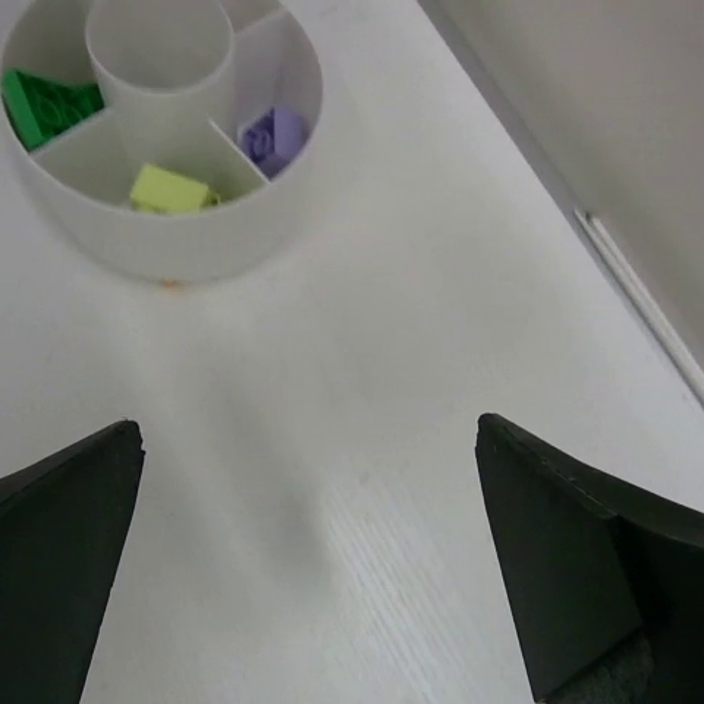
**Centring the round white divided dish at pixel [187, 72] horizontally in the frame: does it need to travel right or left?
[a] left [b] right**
[b] right

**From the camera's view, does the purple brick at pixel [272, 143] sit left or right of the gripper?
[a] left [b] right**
[a] left

